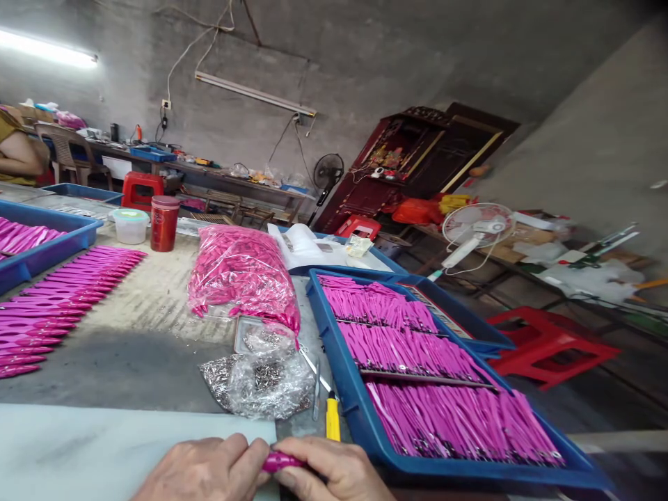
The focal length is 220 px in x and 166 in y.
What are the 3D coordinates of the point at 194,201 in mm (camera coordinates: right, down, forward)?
(-1675, -821, 2313)

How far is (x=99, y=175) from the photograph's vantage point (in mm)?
1697

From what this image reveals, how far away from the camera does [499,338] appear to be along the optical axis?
0.926m

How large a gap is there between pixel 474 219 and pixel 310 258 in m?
1.771

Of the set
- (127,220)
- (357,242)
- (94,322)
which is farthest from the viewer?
(357,242)

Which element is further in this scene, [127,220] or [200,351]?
[127,220]

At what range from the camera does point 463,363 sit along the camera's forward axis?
48.4 centimetres

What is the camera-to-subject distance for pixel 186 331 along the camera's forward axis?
1.019 ft

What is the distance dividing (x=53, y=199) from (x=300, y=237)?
850mm

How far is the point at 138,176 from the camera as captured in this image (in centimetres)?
149.6

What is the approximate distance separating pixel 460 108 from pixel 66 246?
10.412ft

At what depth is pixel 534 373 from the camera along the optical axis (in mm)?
1684

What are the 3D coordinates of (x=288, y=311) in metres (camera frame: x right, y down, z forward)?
(-0.090, 0.167, 0.437)

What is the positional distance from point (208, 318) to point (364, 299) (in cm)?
34.9

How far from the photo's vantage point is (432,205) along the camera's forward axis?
8.844 feet

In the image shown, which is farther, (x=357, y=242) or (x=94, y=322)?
(x=357, y=242)

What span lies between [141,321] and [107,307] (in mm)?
72

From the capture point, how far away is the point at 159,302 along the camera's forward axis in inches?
13.20

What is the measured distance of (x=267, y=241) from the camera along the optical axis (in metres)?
0.571

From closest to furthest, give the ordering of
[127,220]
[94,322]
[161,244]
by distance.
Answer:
[94,322] → [127,220] → [161,244]

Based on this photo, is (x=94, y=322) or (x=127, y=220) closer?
(x=94, y=322)

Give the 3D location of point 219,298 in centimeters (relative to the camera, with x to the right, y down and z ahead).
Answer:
(-22.8, 13.2, 39.7)

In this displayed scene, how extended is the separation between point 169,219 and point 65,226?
0.250 metres
